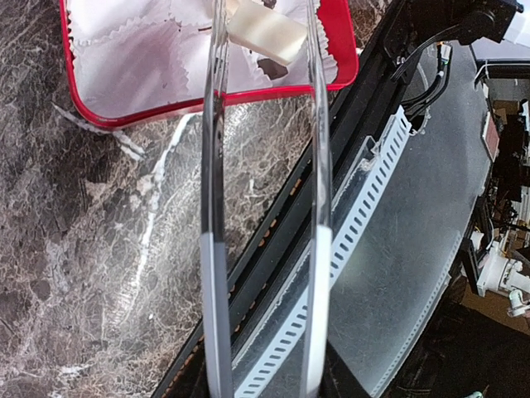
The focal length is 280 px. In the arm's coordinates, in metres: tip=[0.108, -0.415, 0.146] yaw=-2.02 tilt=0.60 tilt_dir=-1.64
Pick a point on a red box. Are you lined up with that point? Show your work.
Red box: at (334, 12)
Spot straight below the gripper: (168, 245)
Gap right in the picture ~ 0.115 m
Gap up in the picture ~ 0.172 m
Picture right, in the arm's axes = (cos(yaw), sin(yaw)) = (cos(-2.02), sin(-2.02)) = (-0.434, -0.901)
Picture up, in the arm's axes = (-sin(yaw), cos(yaw)) = (0.901, -0.434)
Move = gap right * picture right + gap up * picture up = 0.115 * (-0.434, -0.901) + 0.172 * (0.901, -0.434) = (0.105, -0.178) m
Target = tip + move = (0.108, -0.415) + (0.105, -0.178) = (0.213, -0.593) m
Distance to move = sqrt(0.105**2 + (-0.178)**2) = 0.207 m
Lined up (within 0.02 m)? 0.207 >= 0.02, so no
